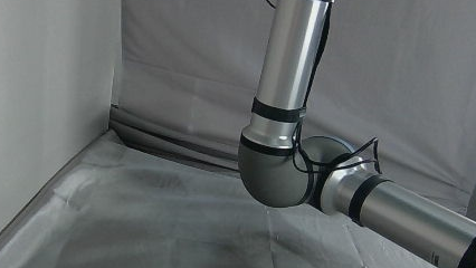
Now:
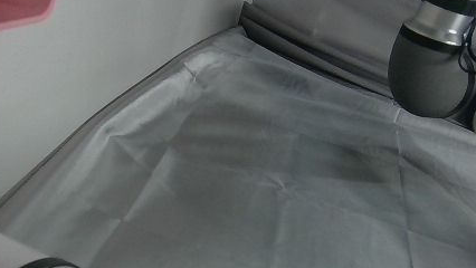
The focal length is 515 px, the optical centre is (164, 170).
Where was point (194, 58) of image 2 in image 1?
[65, 182]
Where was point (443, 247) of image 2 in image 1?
out of view
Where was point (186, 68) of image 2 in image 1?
[56, 195]
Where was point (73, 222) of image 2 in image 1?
out of view
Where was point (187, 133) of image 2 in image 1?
[64, 267]
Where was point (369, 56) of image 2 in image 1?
[233, 140]
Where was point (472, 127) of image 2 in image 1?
[321, 209]
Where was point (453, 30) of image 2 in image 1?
[283, 136]
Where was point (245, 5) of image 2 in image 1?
[112, 108]
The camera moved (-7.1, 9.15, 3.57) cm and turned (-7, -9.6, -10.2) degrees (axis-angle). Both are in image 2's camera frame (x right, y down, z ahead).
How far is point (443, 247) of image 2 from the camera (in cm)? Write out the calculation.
In image 1: out of view, so can't triangulate
Depth by eye ≈ 72.0 cm
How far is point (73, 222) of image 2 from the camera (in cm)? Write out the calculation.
In image 1: out of view, so can't triangulate
Depth by eye ≈ 58.1 cm
